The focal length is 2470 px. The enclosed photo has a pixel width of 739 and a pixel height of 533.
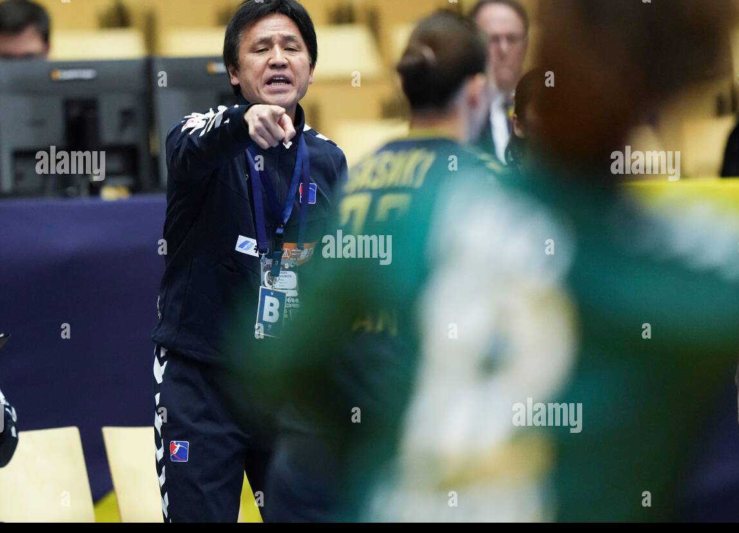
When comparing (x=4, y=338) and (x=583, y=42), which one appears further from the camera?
(x=4, y=338)

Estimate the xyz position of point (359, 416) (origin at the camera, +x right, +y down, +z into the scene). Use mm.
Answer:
(-23, 363, 5975)

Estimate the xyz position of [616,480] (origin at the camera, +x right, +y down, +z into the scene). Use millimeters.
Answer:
(640, 553, 6388)

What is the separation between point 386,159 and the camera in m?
5.68

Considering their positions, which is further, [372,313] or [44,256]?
[44,256]

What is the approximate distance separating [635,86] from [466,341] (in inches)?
32.8

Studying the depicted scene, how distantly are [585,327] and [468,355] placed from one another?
489 millimetres

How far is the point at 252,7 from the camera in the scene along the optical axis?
590 cm

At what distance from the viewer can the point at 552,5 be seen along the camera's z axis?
4.99 meters

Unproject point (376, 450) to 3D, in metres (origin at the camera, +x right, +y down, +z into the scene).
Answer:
(0.02, 0.46, 6.11)

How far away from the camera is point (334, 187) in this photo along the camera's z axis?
611cm

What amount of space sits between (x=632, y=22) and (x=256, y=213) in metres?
1.12

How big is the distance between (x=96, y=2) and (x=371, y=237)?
7.07 metres

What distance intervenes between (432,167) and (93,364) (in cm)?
260

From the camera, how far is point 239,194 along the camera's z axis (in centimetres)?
587

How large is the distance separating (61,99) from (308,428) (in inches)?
126

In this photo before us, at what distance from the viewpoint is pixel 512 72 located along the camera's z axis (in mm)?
8037

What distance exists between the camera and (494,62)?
26.5 feet

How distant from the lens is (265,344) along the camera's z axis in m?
5.92

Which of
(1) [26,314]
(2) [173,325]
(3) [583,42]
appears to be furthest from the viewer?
(1) [26,314]

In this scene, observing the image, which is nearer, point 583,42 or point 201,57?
point 583,42

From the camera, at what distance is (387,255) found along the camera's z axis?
19.0 feet

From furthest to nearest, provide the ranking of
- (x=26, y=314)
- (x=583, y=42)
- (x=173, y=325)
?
1. (x=26, y=314)
2. (x=173, y=325)
3. (x=583, y=42)
